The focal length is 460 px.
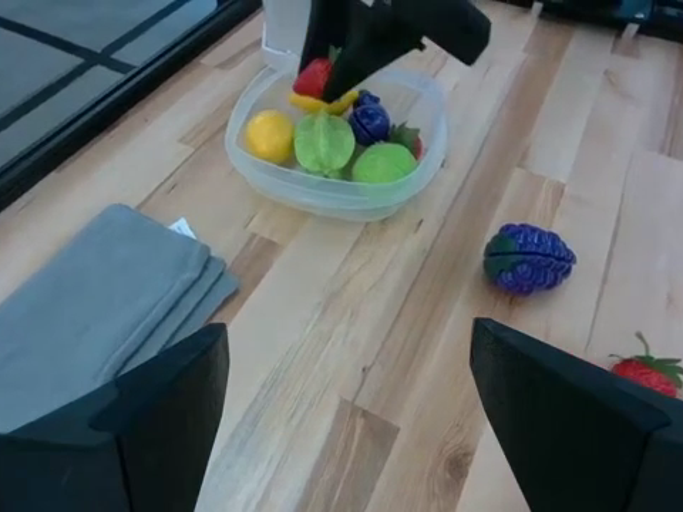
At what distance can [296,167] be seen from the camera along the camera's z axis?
1.266ft

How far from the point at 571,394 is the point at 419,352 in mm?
244

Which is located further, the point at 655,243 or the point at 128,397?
the point at 655,243

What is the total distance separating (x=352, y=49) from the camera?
319mm

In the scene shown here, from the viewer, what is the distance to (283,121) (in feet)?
1.26

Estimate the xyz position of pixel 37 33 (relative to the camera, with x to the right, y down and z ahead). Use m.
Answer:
(-1.474, -1.082, 2.113)

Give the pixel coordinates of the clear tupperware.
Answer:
[336,142]

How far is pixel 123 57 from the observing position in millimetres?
2014

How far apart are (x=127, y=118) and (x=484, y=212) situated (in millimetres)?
347

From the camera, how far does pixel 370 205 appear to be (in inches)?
13.19

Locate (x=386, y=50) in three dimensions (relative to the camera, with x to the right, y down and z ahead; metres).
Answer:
(0.031, -0.143, 0.325)

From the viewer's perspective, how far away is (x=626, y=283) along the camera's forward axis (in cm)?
35.5

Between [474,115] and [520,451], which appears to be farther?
[474,115]

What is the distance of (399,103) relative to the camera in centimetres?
45.2

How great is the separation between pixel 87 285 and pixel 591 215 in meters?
0.40

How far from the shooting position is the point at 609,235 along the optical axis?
38.2cm

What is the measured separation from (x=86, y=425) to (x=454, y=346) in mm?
283

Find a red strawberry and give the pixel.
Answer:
(313,77)

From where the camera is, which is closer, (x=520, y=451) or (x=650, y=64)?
(x=520, y=451)
